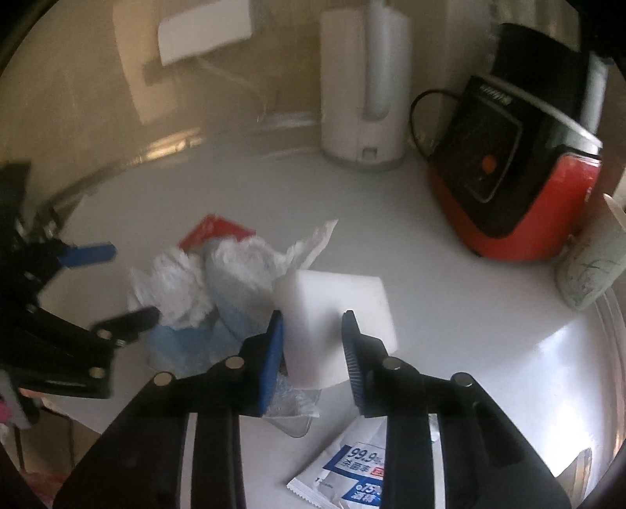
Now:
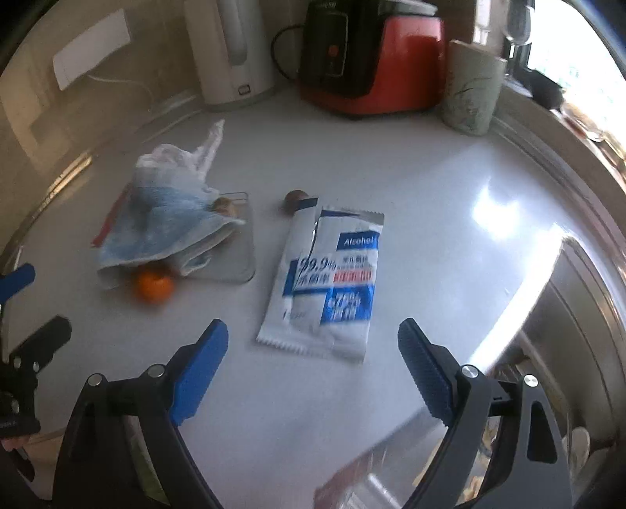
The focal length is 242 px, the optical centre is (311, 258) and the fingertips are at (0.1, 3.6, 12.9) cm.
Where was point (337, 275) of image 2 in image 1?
[377, 469]
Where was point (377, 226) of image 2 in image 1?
[435, 435]
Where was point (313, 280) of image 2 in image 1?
[355, 466]
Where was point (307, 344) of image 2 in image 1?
[323, 503]
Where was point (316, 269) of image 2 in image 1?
[362, 459]
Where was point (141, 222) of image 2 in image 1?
[206, 329]
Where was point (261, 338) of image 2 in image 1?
[289, 487]
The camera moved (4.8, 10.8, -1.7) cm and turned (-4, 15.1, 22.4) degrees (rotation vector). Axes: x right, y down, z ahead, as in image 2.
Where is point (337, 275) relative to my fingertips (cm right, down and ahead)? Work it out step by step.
Match in image 1: (377, 469)
Lens distortion: too large to triangulate
Depth by eye ≈ 15.7 cm
Right of the camera = (x - centre x) * depth / focal length = (337 - 311) * 15.7 / 242 = 1.7 cm
Down from the camera = (y - centre y) * depth / focal length = (275 - 258) * 15.7 / 242 = 1.1 cm
Offset = (right, down, depth) - fingertips = (1.7, 1.1, 15.7) - (0.1, 3.6, 12.9) = (1.6, -2.5, 2.8) cm
Would the fingertips close on that exact spot? no
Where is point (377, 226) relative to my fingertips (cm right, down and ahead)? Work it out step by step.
Match in image 1: (435, 435)
Lens distortion: too large to triangulate
Depth by eye ≈ 17.4 cm
Right of the camera ≈ 4.9 cm
Down from the camera ≈ -2.3 cm
Offset = (right, down, depth) - fingertips = (4.9, -2.3, 17.4) - (0.1, 3.6, 12.9) = (4.8, -5.9, 4.5) cm
Would the fingertips close on that exact spot? no
